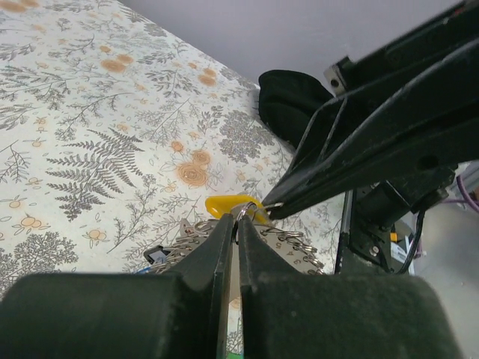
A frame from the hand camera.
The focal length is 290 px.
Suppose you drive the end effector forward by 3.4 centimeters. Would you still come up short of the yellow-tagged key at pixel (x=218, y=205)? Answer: No.
